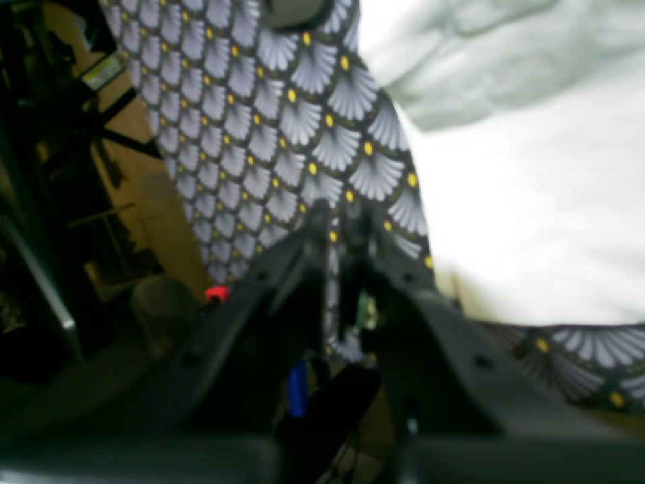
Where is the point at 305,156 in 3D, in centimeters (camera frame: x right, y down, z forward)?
(-0.9, -4.8, 20.7)

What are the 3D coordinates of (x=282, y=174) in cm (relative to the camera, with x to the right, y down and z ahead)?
(-2.4, -4.2, 22.7)

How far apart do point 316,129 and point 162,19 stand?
0.531ft

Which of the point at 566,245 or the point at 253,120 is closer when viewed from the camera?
the point at 566,245

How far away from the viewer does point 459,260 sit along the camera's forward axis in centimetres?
16.2

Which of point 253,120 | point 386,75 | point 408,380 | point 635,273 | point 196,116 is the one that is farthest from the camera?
point 196,116

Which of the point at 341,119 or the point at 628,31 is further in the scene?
the point at 341,119

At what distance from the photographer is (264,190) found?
0.244 m

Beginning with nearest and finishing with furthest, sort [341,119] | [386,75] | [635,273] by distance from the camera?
[635,273] < [386,75] < [341,119]

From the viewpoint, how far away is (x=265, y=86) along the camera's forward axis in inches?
8.27

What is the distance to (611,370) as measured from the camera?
0.432 feet

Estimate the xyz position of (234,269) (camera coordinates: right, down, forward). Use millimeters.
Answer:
(-73, 23, 309)

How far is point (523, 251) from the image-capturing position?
0.141m

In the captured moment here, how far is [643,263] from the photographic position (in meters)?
0.115

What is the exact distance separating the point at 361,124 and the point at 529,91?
0.242ft

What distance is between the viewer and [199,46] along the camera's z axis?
0.242 meters

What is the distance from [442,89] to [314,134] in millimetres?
75

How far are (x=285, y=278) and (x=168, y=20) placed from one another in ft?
0.838

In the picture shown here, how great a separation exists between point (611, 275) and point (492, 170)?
55 millimetres

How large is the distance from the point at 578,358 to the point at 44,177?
54.0 centimetres

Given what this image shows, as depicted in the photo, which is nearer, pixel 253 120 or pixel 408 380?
pixel 408 380

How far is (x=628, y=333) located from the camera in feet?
0.409

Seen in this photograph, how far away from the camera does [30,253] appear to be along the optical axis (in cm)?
44.4
